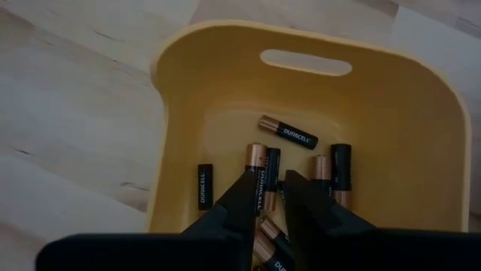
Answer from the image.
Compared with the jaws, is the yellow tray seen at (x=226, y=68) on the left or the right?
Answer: left
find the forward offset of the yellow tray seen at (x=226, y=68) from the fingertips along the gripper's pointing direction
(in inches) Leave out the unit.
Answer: 2.1
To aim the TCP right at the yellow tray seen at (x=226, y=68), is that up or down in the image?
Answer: up
